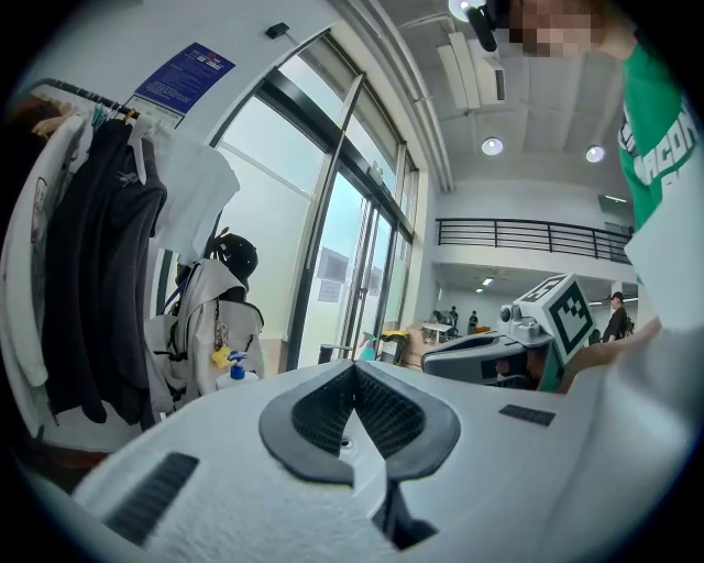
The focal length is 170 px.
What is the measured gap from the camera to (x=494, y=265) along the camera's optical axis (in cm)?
347.7

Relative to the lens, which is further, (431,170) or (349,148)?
(431,170)

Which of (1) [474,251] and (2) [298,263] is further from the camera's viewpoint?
(1) [474,251]

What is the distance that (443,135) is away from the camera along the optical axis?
121.58 inches

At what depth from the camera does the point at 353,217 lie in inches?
75.18

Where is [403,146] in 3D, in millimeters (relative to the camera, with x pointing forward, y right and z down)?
(3082, 1163, -2985)

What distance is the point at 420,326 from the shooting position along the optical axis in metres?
2.921

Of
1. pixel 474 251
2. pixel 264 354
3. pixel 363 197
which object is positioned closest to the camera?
pixel 264 354

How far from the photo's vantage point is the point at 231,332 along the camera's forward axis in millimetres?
474

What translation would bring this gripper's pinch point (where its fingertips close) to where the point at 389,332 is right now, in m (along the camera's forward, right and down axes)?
(2.600, 0.644, 0.870)

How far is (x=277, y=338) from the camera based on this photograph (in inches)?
49.70

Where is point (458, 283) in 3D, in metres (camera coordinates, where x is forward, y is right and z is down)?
(5.125, 3.651, 0.158)

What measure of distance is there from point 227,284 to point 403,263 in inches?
125.98

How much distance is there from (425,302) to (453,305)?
207.2 cm

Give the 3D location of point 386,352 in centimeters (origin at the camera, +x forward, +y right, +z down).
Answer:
(267.1, 59.9, 126.9)

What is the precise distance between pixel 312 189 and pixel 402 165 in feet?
8.416

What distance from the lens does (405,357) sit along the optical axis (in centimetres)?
279.2

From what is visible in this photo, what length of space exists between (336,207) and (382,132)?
219.4 centimetres

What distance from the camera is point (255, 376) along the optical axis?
1.040 feet

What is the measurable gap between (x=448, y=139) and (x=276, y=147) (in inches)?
177.47

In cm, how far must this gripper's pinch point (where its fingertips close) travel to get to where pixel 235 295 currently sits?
60.7

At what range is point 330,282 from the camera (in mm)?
1703

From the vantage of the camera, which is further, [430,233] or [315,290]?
[430,233]

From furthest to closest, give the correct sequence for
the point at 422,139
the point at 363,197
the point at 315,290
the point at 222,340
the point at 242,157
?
the point at 422,139 > the point at 363,197 > the point at 315,290 > the point at 242,157 > the point at 222,340

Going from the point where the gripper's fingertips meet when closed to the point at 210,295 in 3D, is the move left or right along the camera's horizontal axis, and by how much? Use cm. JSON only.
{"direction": "left", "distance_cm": 45.7}

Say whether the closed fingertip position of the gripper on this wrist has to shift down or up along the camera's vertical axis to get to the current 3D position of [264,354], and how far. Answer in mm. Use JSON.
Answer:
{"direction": "down", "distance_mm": 243}

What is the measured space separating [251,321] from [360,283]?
161.9 centimetres
